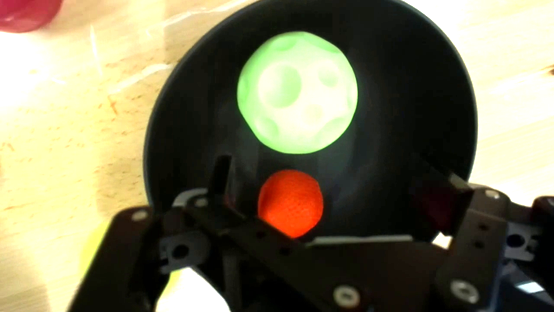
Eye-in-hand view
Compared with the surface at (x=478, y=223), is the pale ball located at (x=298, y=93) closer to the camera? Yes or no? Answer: No.
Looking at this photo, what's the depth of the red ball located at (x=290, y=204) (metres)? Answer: 0.19
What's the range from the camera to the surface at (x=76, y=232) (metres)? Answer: 0.22
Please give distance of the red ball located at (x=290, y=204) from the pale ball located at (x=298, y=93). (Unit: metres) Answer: 0.07
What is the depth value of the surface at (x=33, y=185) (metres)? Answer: 0.21
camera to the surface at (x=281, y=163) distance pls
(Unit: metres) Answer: 0.22
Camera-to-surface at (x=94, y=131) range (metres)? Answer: 0.20
